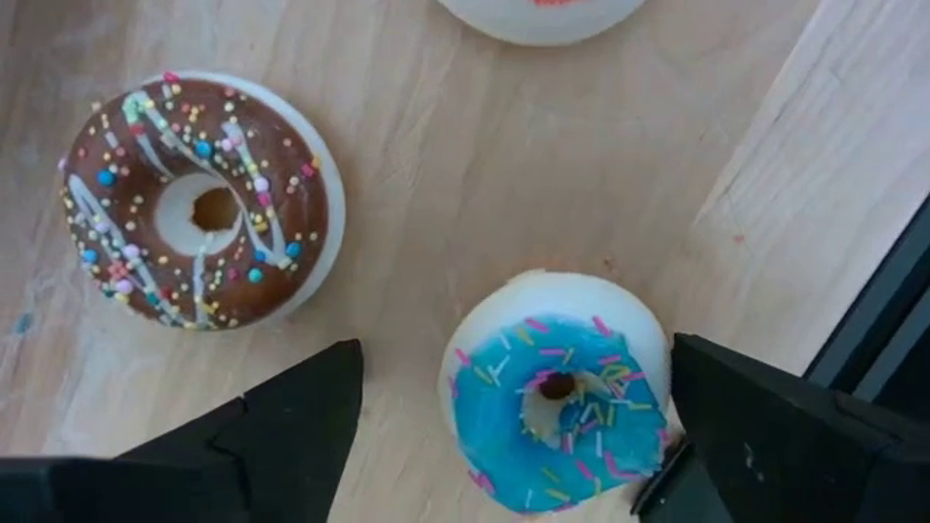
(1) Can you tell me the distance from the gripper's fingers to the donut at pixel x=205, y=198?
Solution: roughly 7.3 centimeters
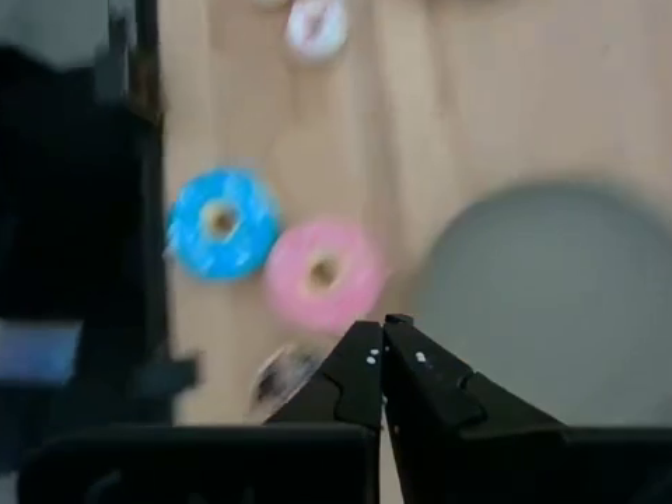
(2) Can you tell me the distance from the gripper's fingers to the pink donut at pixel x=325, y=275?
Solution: roughly 21.4 centimeters
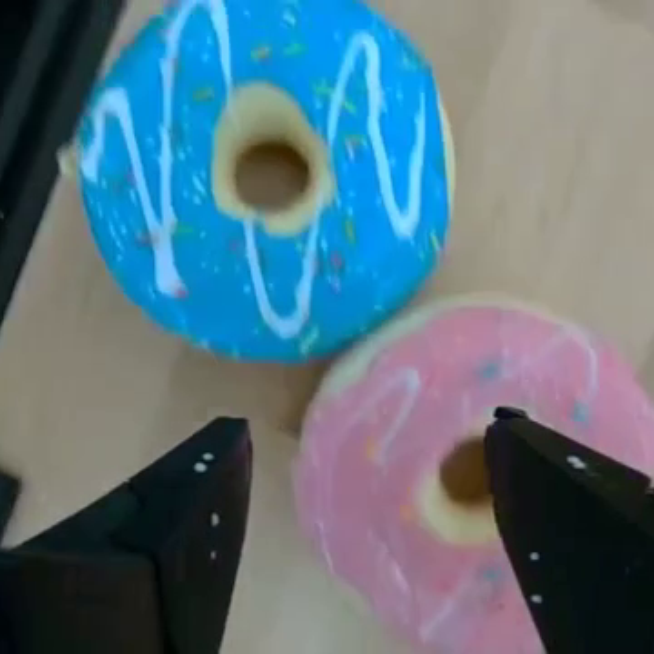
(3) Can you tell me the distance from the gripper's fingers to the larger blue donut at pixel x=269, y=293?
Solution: roughly 3.5 centimeters
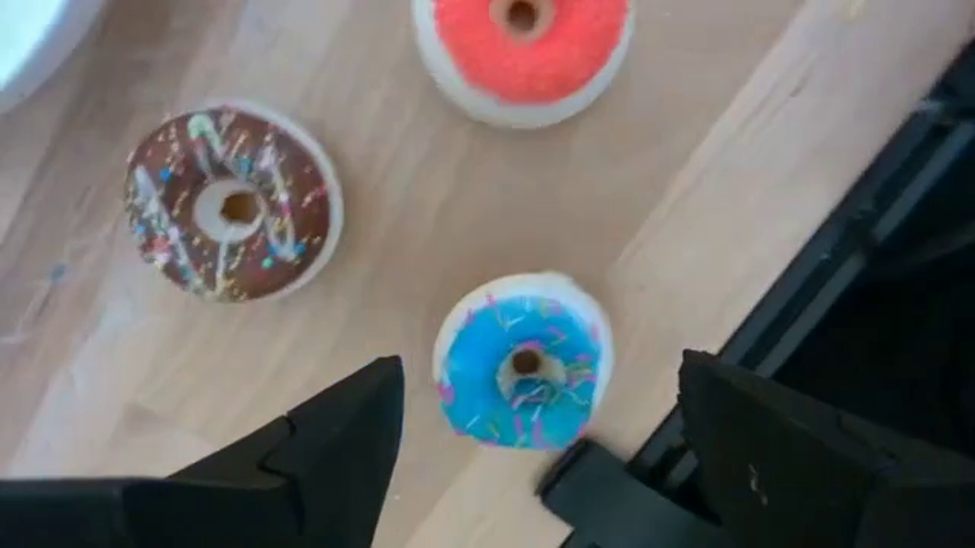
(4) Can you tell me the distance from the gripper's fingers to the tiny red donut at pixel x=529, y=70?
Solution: roughly 6.6 centimeters
